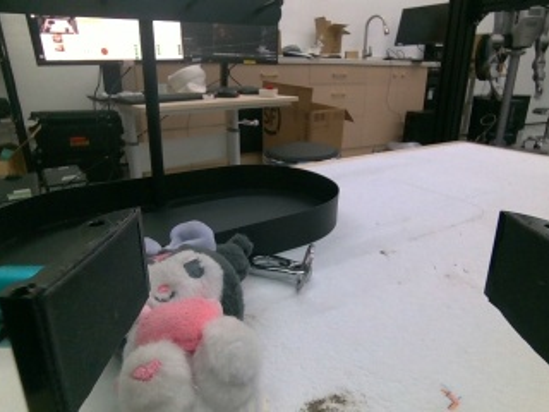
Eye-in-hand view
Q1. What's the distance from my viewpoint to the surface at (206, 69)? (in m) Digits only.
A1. 2.36

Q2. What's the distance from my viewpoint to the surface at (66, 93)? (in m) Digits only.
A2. 2.86

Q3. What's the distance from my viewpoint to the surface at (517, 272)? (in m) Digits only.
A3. 0.08

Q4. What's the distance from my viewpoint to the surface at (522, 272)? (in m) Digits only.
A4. 0.08

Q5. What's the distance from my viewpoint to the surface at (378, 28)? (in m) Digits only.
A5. 3.60

